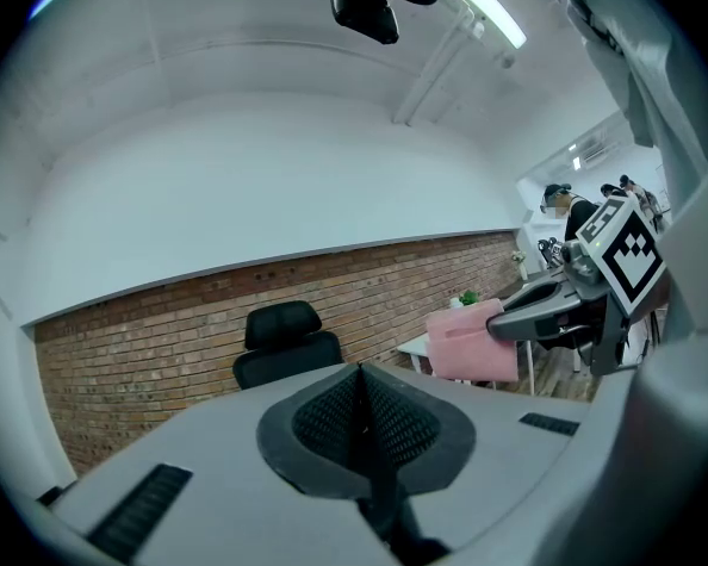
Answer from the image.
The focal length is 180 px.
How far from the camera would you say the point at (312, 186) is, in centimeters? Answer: Depth: 124.9 centimeters.
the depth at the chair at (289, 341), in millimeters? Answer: Roughly 979 millimeters from the viewpoint.
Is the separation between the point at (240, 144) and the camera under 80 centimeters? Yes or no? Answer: no
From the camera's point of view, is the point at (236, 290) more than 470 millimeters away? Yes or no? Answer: yes
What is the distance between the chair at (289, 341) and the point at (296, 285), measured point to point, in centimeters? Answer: About 38.8 centimeters, straight-line.
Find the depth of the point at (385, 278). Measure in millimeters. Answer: Estimated at 1430 millimeters.
